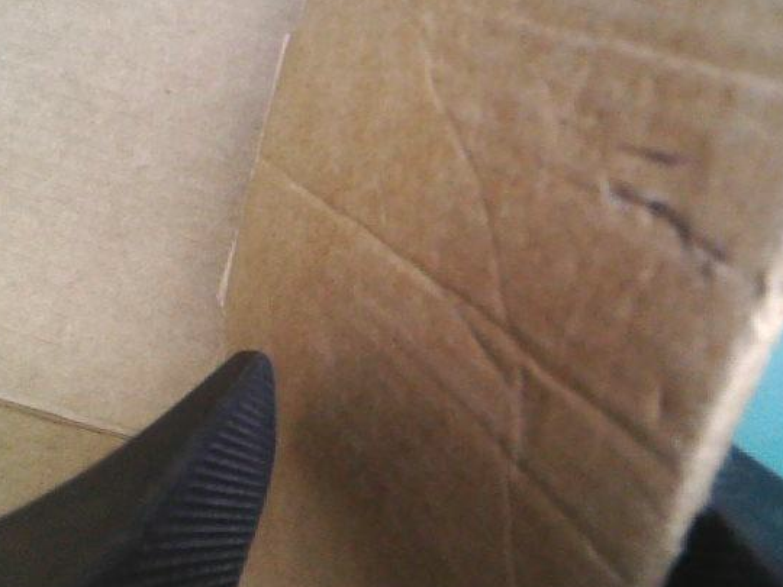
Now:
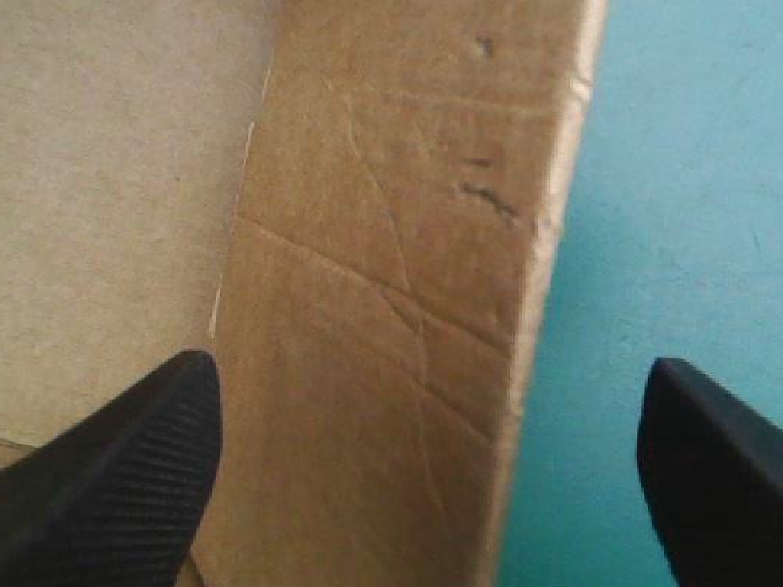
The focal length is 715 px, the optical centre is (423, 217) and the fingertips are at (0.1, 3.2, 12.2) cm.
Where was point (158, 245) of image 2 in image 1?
[141, 174]
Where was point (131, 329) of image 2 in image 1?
[105, 272]
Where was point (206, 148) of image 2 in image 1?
[205, 54]
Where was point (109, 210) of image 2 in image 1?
[79, 124]
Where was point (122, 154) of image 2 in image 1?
[96, 52]
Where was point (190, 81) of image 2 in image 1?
out of view
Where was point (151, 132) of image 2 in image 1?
[134, 26]
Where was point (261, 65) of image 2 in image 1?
out of view
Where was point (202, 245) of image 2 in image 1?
[196, 178]
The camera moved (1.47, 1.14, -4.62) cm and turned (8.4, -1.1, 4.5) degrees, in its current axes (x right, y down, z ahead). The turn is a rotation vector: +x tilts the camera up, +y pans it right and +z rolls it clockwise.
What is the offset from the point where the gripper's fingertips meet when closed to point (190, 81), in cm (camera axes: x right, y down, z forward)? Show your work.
Match in image 1: out of view, so can't triangulate
Estimated depth ≈ 19.6 cm
Right of the camera = (x - centre x) * depth / focal length = (190 - 423) * 19.6 / 715 = -6.4 cm
Down from the camera = (y - centre y) * depth / focal length = (81 - 217) * 19.6 / 715 = -3.7 cm
From the fingertips = (right, down, depth) - fingertips = (-6.4, -3.7, 19.6) - (0.1, 3.2, 12.2) = (-6.5, -6.9, 7.4) cm
Between the fingers? no
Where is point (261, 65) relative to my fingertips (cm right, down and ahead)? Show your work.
Match in image 1: out of view, so can't triangulate
Estimated depth ≈ 19.6 cm
Right of the camera = (x - centre x) * depth / focal length = (261 - 423) * 19.6 / 715 = -4.4 cm
Down from the camera = (y - centre y) * depth / focal length = (65 - 217) * 19.6 / 715 = -4.2 cm
From the fingertips = (right, down, depth) - fingertips = (-4.4, -4.2, 19.6) - (0.1, 3.2, 12.2) = (-4.5, -7.4, 7.4) cm
Between the fingers? no
